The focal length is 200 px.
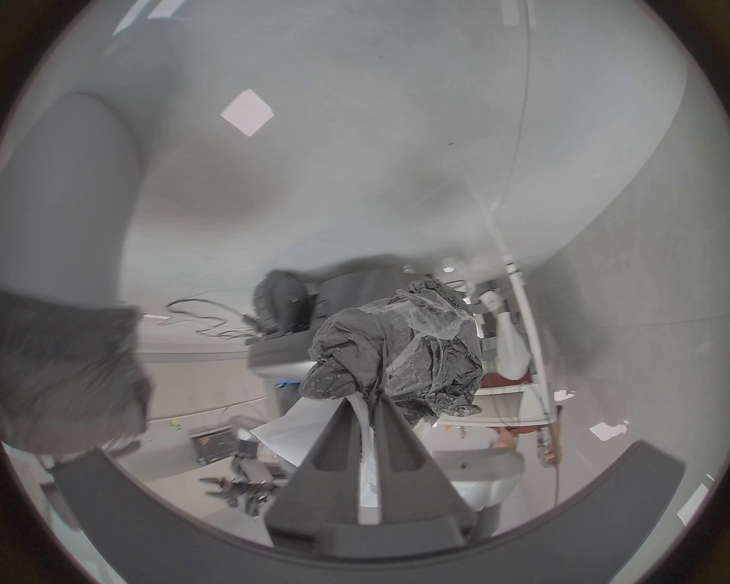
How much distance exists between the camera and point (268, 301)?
1.346ft

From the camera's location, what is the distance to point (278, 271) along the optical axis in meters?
0.442

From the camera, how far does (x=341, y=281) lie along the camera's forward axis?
44.3cm

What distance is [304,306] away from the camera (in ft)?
1.481
